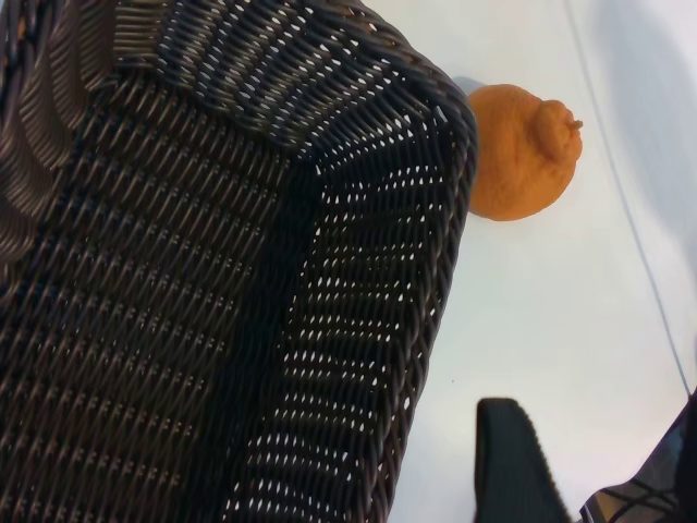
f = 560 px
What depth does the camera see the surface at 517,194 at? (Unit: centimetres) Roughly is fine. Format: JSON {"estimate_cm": 38}
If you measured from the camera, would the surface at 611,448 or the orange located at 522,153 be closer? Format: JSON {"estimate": "orange located at 522,153"}
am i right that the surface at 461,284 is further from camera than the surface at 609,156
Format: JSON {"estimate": false}
